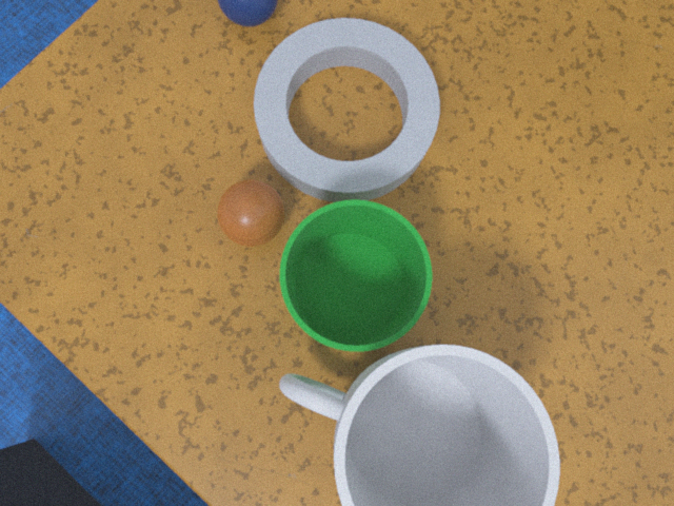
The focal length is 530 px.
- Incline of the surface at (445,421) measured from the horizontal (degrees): 0°
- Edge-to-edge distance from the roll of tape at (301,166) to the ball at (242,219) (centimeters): 1.3 centimeters
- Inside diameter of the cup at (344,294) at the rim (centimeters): 7.2 centimeters
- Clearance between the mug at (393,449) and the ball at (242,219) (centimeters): 7.9 centimeters
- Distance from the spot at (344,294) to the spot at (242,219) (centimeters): 7.8 centimeters
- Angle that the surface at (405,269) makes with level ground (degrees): 85°
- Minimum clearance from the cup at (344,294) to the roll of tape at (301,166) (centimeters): 1.6 centimeters
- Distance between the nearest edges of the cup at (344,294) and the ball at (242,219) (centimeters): 1.6 centimeters
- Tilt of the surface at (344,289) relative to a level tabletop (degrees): 0°
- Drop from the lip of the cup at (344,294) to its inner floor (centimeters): 5.9 centimeters
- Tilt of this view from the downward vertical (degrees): 10°
